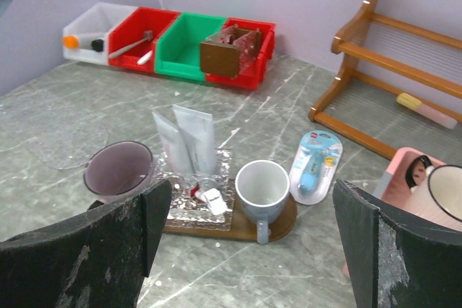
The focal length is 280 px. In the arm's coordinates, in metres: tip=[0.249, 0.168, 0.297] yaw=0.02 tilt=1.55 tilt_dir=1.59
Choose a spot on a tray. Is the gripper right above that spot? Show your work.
Tray: pixel (242, 232)
Where the gripper would land: (256, 300)
Gap right in the image ≈ -0.021 m
Gap up in the image ≈ 0.083 m
Image right, in the arm's axes = (cos(yaw), sin(yaw)) = (cos(0.02), sin(0.02)) = (1.000, 0.020)
Image up, in the arm's axes = (-sin(yaw), cos(yaw)) = (-0.020, 1.000)
Move = gap right × image right + gap up × image up = -0.021 × (1.000, 0.020) + 0.083 × (-0.020, 1.000) = (-0.023, 0.083) m
New position = tip + move = (0.249, 0.168) + (-0.023, 0.083) = (0.226, 0.251) m
Length of the move = √((-0.023)² + 0.083²) = 0.086 m
Lined up (within 0.02 m)? 0.086 ≥ 0.02, so no
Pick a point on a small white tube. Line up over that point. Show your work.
Small white tube: pixel (195, 121)
Where the gripper would land: (256, 300)
Gap right in the image ≈ -0.070 m
Gap up in the image ≈ 0.147 m
Image right, in the arm's axes = (cos(yaw), sin(yaw)) = (cos(0.02), sin(0.02)) = (1.000, 0.020)
Image up, in the arm's axes = (-sin(yaw), cos(yaw)) = (-0.020, 1.000)
Move = gap right × image right + gap up × image up = -0.070 × (1.000, 0.020) + 0.147 × (-0.020, 1.000) = (-0.073, 0.146) m
New position = tip + move = (0.249, 0.168) + (-0.073, 0.146) = (0.176, 0.314) m
Length of the move = √((-0.073)² + 0.146²) = 0.163 m
Lined up already (within 0.02 m)? 0.163 ≥ 0.02, so no
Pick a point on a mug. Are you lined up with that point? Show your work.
Mug: pixel (453, 200)
Where the gripper would land: (256, 300)
Gap right in the image ≈ 0.262 m
Gap up in the image ≈ 0.103 m
Image right, in the arm's axes = (cos(yaw), sin(yaw)) = (cos(0.02), sin(0.02)) = (1.000, 0.020)
Image up, in the arm's axes = (-sin(yaw), cos(yaw)) = (-0.020, 1.000)
Move = gap right × image right + gap up × image up = 0.262 × (1.000, 0.020) + 0.103 × (-0.020, 1.000) = (0.260, 0.108) m
New position = tip + move = (0.249, 0.168) + (0.260, 0.108) = (0.509, 0.276) m
Length of the move = √(0.260² + 0.108²) = 0.282 m
Lined up (within 0.02 m)? 0.282 ≥ 0.02, so no
